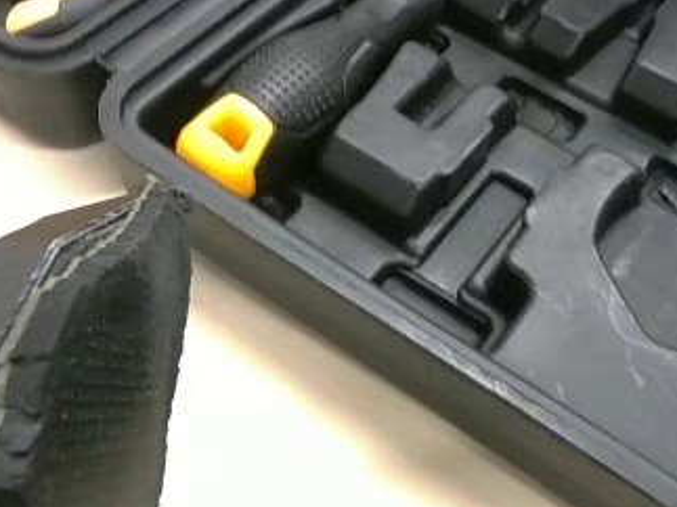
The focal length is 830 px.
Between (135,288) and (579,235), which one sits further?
(579,235)

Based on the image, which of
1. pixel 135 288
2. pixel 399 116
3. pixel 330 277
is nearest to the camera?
pixel 135 288

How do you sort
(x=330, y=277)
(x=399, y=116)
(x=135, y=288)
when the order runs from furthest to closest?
1. (x=399, y=116)
2. (x=330, y=277)
3. (x=135, y=288)

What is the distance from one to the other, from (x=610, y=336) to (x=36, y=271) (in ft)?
0.402

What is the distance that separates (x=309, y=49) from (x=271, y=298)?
0.197ft

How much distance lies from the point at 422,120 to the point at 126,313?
0.137 m

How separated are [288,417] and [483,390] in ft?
0.158

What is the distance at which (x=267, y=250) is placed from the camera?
16.7cm

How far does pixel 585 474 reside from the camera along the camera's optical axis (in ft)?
0.469

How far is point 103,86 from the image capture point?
199mm

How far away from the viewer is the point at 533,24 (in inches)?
8.74

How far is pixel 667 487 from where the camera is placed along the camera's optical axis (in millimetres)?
136

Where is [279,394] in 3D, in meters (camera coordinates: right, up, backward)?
(-0.013, -0.031, -0.179)

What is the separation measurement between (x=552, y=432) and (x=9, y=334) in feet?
0.336

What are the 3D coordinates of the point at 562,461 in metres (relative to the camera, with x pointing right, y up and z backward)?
(0.041, -0.038, -0.146)

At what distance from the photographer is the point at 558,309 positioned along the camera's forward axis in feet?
0.540

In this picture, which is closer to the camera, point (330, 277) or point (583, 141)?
point (330, 277)

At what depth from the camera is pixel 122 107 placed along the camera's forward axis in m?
0.183

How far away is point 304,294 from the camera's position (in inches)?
6.71

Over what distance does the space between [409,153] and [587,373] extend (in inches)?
2.50

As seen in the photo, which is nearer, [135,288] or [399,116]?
[135,288]

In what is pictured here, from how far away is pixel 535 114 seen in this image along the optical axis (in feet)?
0.723

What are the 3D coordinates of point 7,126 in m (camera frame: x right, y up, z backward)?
(-0.087, 0.033, -0.226)
